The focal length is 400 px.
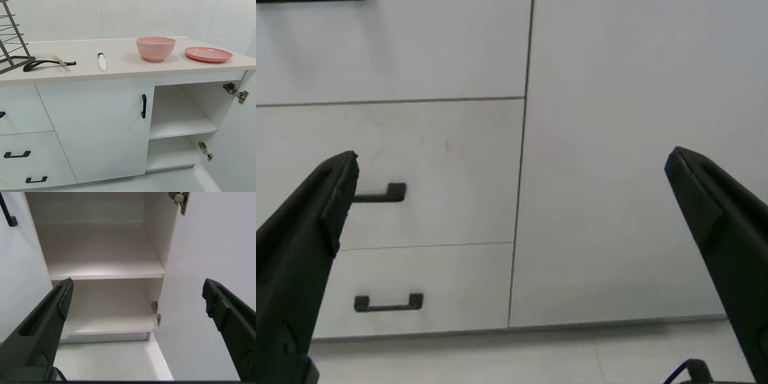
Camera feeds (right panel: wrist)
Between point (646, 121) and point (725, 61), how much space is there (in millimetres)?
92

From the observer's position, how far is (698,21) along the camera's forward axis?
0.39 metres

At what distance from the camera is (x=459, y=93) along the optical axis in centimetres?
40.2

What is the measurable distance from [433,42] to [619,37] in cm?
17.4

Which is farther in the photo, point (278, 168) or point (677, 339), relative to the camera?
point (677, 339)

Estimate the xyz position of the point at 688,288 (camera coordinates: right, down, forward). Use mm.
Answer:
(280, 154, 665)

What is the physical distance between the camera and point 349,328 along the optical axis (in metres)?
0.64

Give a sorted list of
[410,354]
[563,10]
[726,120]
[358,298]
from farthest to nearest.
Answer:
[410,354] → [358,298] → [726,120] → [563,10]

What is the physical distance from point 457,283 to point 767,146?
0.44 metres

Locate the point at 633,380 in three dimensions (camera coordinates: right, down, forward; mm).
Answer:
(216, 338, 743)

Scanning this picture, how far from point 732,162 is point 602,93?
0.669 feet

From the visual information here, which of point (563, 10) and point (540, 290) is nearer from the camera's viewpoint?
point (563, 10)

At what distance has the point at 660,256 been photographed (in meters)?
0.60

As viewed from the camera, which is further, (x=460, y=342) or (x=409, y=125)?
(x=460, y=342)

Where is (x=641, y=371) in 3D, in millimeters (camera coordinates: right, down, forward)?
(234, 327, 755)

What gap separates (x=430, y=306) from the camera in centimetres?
62.0

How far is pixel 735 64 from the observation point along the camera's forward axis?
42.0 cm

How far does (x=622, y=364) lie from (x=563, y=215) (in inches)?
15.53

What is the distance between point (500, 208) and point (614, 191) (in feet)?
0.47

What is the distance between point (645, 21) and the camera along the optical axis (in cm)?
37.8

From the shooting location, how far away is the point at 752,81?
436 millimetres

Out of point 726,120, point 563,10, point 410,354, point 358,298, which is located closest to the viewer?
point 563,10

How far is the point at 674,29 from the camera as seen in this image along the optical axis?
1.268 feet
